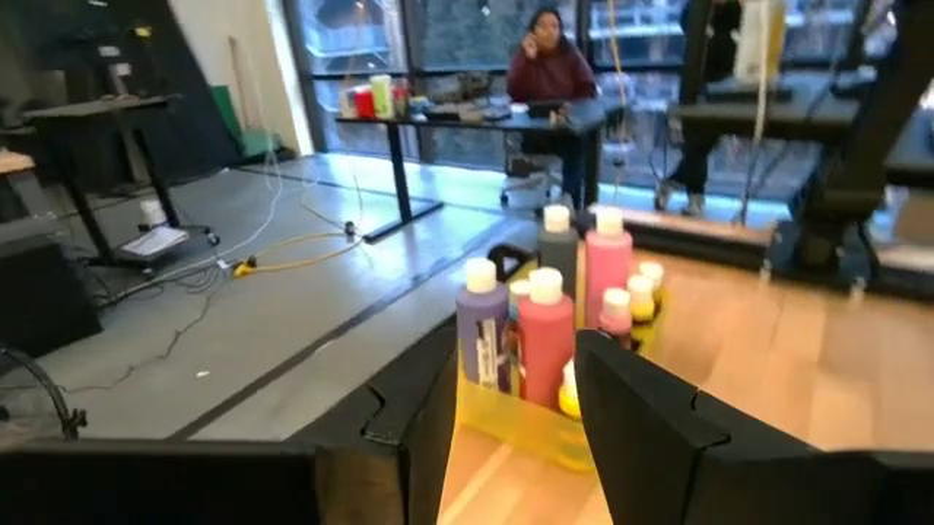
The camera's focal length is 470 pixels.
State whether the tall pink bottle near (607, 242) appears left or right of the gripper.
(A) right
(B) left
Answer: A
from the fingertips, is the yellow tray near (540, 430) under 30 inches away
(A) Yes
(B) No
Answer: A
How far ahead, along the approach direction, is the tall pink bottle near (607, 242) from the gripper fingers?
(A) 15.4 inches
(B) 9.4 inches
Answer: A
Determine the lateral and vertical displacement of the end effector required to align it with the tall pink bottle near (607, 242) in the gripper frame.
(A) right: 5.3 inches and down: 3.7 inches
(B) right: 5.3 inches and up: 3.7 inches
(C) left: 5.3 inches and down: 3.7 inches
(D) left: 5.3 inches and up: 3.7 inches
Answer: A
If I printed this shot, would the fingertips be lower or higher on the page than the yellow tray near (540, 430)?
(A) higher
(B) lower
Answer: A
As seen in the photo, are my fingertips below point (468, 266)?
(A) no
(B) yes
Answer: B
